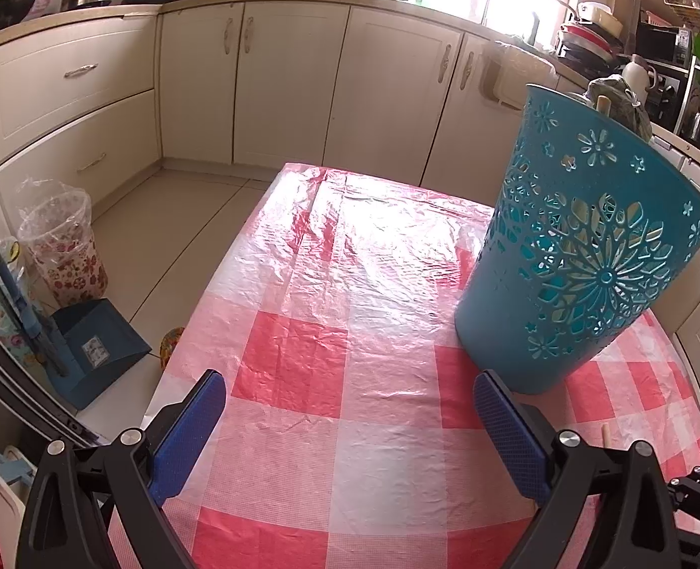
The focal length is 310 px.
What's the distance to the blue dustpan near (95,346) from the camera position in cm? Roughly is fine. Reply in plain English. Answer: Depth: 52 cm.
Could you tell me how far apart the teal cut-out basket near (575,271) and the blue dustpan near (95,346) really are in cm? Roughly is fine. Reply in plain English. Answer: 81 cm
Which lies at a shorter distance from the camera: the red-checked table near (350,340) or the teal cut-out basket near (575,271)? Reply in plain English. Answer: It's the teal cut-out basket.
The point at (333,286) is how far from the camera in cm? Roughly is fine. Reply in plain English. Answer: Looks like 20 cm.
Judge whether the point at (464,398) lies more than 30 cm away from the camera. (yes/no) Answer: No.
